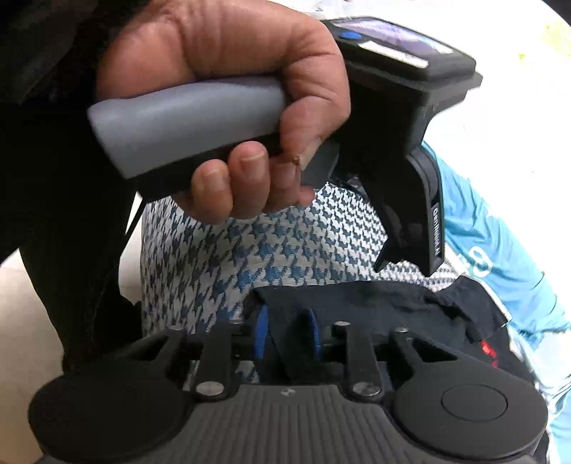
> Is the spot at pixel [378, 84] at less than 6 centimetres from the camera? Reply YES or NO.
NO
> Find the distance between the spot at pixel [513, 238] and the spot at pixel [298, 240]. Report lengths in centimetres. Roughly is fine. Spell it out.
fifty-six centimetres
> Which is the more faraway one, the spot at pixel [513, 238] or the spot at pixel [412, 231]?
the spot at pixel [513, 238]
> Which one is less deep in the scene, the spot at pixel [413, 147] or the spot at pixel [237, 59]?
the spot at pixel [237, 59]
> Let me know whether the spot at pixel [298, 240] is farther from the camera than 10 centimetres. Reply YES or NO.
YES
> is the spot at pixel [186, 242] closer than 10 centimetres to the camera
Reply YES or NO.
NO
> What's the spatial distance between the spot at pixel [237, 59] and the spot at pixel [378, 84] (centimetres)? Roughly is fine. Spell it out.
six centimetres
